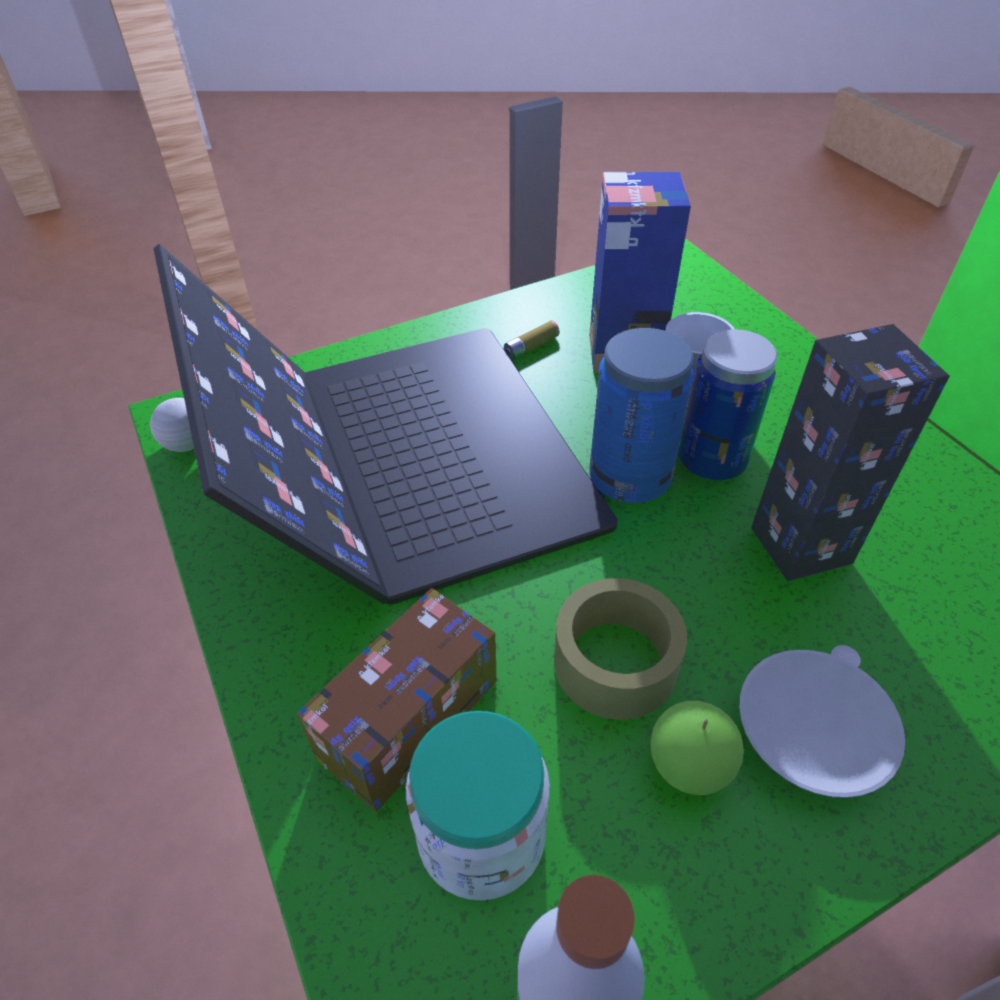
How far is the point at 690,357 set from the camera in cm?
67.3

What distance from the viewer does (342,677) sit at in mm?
559

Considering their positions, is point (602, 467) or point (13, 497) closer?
point (602, 467)

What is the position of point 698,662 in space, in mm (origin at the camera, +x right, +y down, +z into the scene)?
(162, 133, 647)

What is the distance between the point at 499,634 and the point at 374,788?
0.173m

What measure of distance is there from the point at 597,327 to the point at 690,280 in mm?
244

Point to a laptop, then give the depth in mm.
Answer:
(377,451), 800 mm

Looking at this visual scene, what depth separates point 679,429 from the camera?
27.96 inches

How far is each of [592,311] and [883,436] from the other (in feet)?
1.334

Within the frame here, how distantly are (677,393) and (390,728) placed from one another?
35.8cm

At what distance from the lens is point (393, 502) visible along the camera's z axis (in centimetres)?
75.4

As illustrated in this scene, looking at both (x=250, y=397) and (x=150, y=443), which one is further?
(x=150, y=443)

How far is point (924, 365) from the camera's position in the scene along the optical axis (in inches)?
22.12

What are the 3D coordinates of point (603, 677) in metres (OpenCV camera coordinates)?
(0.076, 0.131, 0.585)

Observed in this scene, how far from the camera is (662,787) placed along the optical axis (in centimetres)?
57.7

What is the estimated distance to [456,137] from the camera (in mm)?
3121

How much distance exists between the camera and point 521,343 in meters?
0.910
